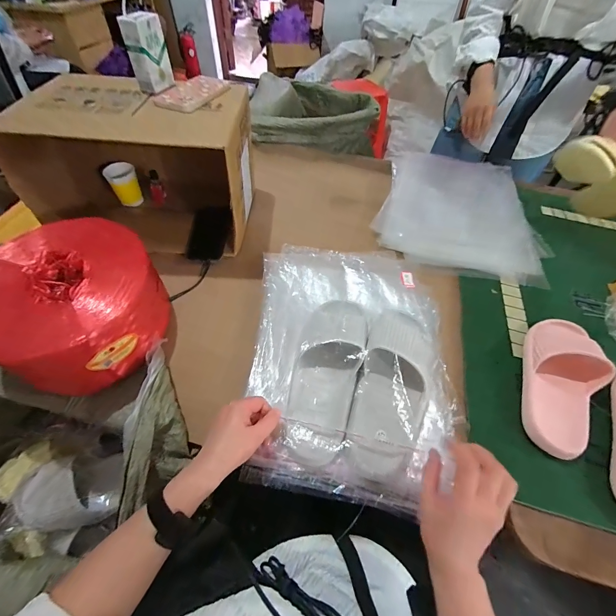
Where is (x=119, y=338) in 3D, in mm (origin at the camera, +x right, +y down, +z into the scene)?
(-282, 46, 445)

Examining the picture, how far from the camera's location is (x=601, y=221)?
857 millimetres

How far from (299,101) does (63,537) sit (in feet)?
5.10

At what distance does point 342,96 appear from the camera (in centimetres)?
125.2

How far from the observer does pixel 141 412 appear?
422mm

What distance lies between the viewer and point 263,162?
91.9cm

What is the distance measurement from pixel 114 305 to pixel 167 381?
0.14m

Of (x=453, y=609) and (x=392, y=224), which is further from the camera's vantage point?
(x=392, y=224)

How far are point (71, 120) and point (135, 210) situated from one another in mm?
284

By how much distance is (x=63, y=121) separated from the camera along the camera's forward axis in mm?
573

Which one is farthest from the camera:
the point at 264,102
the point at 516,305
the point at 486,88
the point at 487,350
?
the point at 264,102

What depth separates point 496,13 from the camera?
820 millimetres

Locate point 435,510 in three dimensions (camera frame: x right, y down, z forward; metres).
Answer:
(0.147, 0.233, 0.345)

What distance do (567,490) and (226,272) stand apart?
2.269 feet

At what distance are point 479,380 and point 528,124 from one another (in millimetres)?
878

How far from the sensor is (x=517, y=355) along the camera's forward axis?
0.54 metres

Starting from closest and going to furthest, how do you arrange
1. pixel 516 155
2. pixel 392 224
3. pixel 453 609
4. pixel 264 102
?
1. pixel 453 609
2. pixel 392 224
3. pixel 516 155
4. pixel 264 102

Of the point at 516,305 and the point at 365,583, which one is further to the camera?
the point at 516,305

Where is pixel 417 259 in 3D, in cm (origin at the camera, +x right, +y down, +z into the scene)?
(25.4, -11.1, 70.0)

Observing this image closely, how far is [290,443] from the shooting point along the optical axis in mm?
420

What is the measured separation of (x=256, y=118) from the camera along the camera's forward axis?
3.368 feet

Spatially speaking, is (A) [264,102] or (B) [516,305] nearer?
(B) [516,305]

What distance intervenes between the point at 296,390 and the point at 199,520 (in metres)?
0.20
